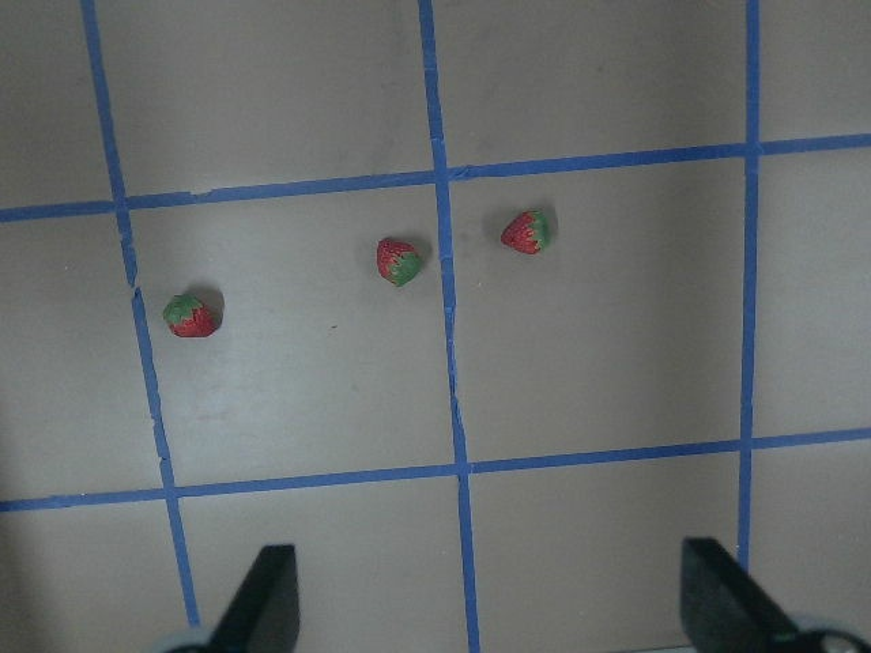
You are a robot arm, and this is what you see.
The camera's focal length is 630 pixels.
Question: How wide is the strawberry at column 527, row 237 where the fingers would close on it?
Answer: 0.031 meters.

